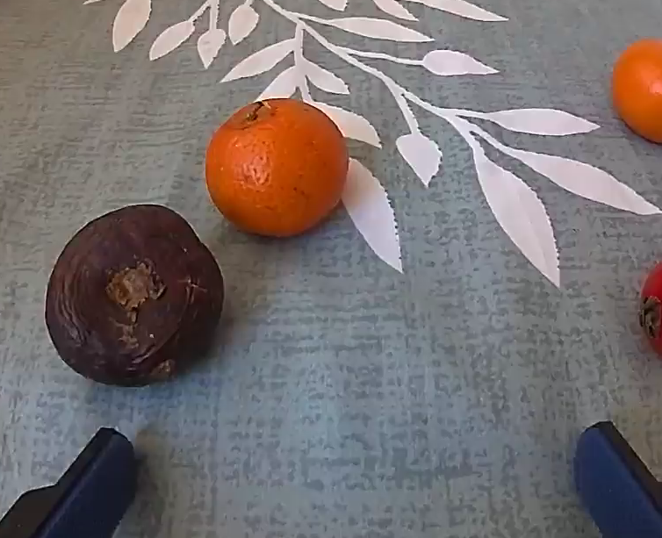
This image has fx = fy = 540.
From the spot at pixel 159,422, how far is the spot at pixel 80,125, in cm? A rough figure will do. Straight line: 12cm.
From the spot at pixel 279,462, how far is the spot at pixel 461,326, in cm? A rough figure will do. Straight line: 5cm.
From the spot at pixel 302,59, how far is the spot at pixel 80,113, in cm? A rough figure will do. Straight line: 9cm.
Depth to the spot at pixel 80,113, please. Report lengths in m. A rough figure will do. 0.19m.
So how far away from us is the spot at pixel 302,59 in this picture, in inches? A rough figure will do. It's 8in away.
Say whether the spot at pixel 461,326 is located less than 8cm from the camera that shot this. no
